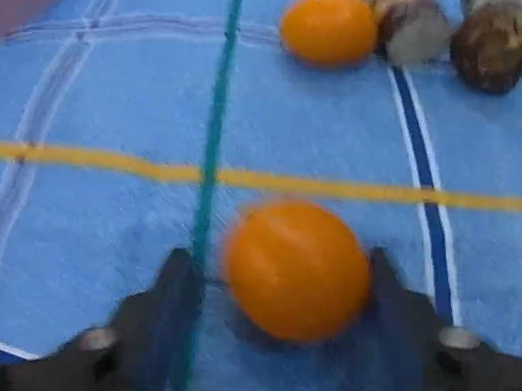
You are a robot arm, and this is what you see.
toward the orange seen at 298,268, the camera-relative depth direction for the blue plaid cloth seen at 16,96: closer
To place the blue plaid cloth seen at 16,96 at the orange seen at 298,268, the robot would have to move it horizontally to the right in the image.
The orange seen at 298,268 is the target; the vertical direction the blue plaid cloth seen at 16,96 needs to travel in the image is down.
